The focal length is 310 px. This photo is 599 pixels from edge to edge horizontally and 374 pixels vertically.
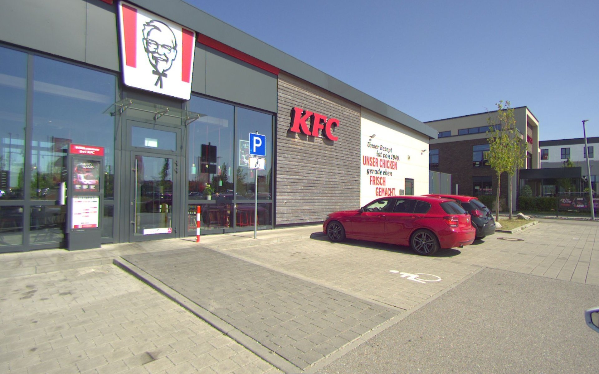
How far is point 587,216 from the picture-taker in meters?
18.9

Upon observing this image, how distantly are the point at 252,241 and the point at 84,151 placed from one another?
4.41 metres

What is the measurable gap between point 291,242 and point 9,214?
12.1 metres

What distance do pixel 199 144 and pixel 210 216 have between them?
4.79m

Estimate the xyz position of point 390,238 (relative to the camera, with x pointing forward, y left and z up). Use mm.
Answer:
(8079, -2340, -1237)

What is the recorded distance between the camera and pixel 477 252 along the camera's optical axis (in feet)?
25.6

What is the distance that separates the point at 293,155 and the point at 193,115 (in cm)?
443

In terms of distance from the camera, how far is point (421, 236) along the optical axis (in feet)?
24.8

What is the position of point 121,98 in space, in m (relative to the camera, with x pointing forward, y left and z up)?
(7.34, 4.30, 2.09)

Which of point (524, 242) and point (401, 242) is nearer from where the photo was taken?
point (401, 242)

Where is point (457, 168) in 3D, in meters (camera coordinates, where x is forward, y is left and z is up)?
(30.20, -15.35, 2.00)

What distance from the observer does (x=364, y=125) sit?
51.3 ft

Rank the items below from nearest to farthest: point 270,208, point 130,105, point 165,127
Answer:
point 130,105 → point 165,127 → point 270,208

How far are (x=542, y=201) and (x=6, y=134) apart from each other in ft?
108

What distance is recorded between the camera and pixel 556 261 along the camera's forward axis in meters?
6.90

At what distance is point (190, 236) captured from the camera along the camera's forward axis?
27.8 ft

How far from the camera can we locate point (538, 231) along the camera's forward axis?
12163 mm

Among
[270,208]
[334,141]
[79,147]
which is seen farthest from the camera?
[334,141]

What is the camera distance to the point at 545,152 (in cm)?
7698

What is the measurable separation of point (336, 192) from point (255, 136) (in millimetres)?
5800

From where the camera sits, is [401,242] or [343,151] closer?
[401,242]

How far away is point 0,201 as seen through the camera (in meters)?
6.15
